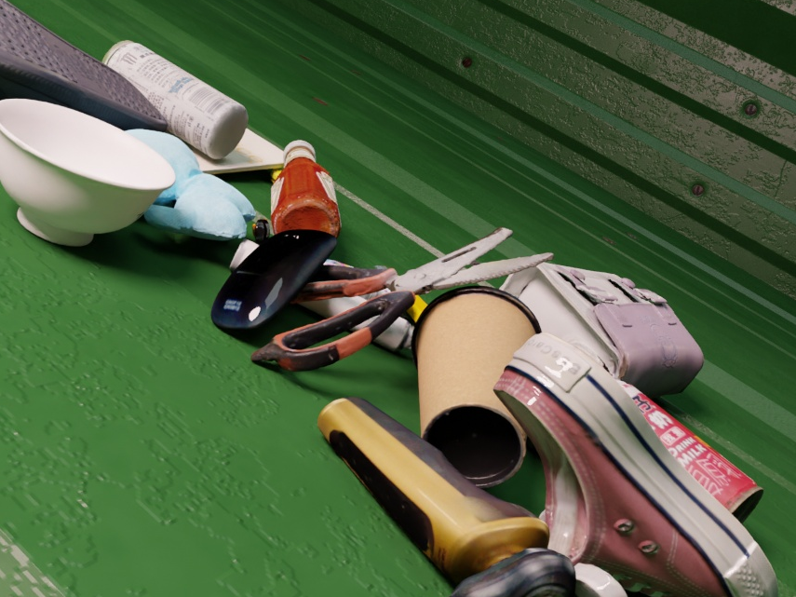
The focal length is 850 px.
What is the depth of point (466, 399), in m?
0.511
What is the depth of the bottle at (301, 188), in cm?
80.8
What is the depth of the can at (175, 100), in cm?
82.7
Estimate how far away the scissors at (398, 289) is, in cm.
58.1
